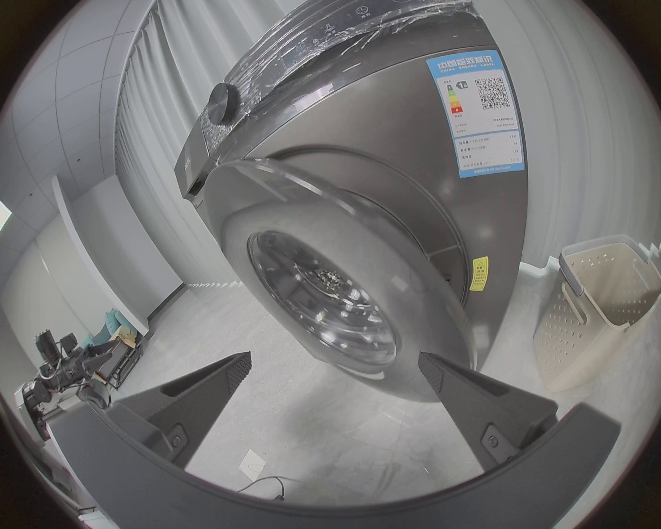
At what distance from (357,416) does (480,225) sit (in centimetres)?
62.9

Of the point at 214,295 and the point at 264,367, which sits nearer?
the point at 264,367

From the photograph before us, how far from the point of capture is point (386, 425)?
0.413 m

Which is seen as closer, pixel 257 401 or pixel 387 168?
pixel 387 168

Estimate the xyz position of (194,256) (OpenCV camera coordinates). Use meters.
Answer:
(-1.706, -0.098, 1.915)

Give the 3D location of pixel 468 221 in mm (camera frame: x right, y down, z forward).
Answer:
(142, -44, 154)

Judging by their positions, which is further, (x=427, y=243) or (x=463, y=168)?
(x=427, y=243)

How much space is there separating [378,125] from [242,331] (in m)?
1.309

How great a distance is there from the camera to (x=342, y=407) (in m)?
0.512

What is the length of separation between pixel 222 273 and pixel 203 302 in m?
0.507

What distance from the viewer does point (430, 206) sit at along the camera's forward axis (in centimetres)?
16.8

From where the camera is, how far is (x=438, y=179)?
0.145 m

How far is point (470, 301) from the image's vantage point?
0.690 ft

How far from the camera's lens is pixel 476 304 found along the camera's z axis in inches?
8.14

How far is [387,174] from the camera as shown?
0.548ft

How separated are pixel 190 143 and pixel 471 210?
44.9cm

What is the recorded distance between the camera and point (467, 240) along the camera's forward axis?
0.546 feet

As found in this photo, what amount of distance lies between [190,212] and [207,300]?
1093mm

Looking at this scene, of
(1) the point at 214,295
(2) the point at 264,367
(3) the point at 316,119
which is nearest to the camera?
(3) the point at 316,119

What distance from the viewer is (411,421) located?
0.394 m

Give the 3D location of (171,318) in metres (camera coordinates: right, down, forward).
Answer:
(-2.337, 0.797, 2.016)

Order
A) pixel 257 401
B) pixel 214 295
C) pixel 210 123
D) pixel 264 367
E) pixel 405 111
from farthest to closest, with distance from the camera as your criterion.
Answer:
pixel 214 295 → pixel 264 367 → pixel 257 401 → pixel 210 123 → pixel 405 111

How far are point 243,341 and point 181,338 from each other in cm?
104.2
